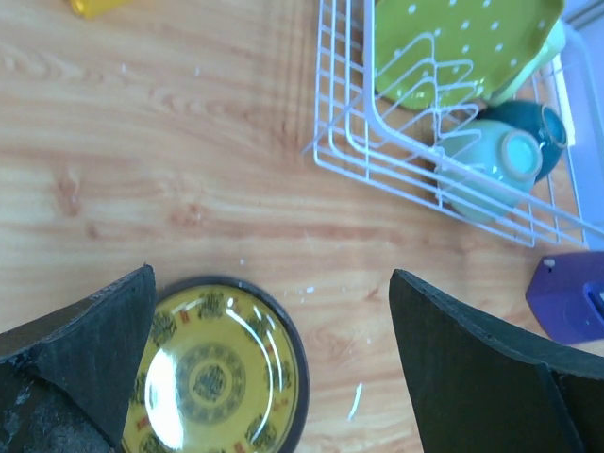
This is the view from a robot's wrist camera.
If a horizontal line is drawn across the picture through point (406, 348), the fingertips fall above it.
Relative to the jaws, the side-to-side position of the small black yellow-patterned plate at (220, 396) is 1.5in left.
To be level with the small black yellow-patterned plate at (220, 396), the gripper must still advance 0.4in.
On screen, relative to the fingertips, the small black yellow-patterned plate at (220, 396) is lower.
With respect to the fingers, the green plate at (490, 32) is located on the right.
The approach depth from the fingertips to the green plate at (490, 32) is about 13.9in.
